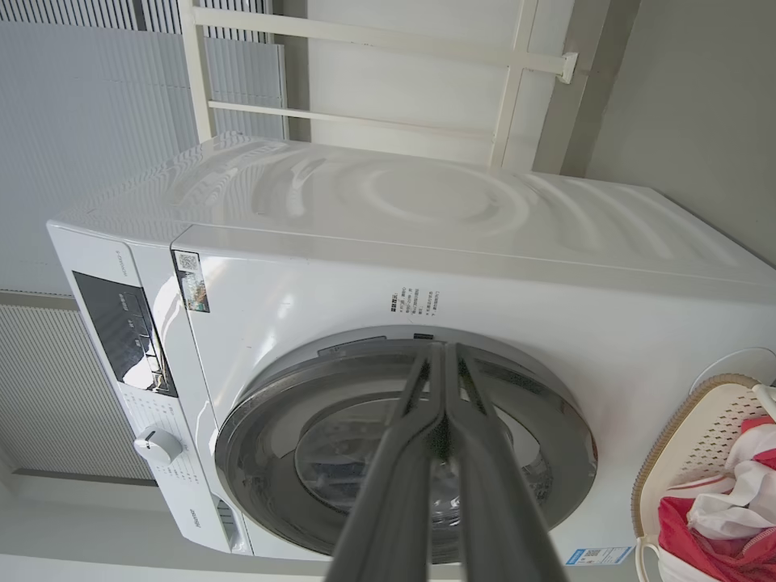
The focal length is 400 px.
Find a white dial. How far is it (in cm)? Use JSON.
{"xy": [156, 445], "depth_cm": 53.3}
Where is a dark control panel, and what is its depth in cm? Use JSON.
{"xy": [122, 332], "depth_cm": 45.5}
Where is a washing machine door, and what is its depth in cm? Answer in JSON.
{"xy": [563, 452], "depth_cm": 49.0}
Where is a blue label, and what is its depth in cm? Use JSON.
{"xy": [599, 554], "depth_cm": 71.1}
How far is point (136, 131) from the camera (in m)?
1.164
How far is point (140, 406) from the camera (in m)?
0.522
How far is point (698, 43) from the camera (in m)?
0.663
